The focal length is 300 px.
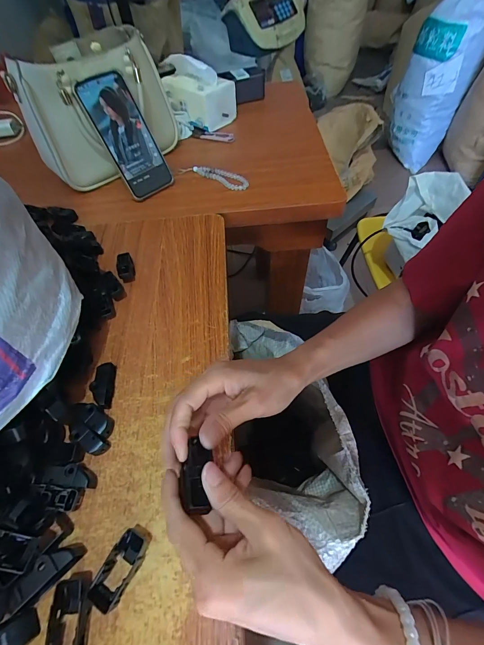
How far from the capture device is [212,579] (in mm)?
167

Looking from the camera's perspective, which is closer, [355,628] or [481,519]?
[355,628]

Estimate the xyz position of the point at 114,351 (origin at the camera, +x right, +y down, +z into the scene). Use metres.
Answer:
(-0.149, 0.033, 0.356)

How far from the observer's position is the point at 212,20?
1.49 meters

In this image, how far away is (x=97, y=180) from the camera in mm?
534

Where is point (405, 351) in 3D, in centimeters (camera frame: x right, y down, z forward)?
(19.2, 3.4, 35.7)

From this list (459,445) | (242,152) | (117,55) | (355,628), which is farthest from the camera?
(242,152)

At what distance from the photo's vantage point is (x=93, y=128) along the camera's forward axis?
0.46 m

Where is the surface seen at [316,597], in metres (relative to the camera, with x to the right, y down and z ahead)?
(0.041, 0.150, 0.166)

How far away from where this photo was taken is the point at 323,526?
320 mm

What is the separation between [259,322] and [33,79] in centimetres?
46.5

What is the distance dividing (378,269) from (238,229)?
0.45 m

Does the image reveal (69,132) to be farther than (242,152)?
No

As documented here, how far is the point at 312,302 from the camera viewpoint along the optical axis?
0.86 meters

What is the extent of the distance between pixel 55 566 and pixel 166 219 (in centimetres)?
42.4

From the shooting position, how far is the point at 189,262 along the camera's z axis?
0.42 meters

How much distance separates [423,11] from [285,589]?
7.601 ft

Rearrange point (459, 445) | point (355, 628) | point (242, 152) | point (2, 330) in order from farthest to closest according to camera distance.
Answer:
point (242, 152) → point (459, 445) → point (2, 330) → point (355, 628)

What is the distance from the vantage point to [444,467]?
0.28m

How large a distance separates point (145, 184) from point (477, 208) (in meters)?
0.45

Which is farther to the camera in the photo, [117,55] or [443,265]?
[117,55]

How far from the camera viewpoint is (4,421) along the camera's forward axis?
0.25 meters

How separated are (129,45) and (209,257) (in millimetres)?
336
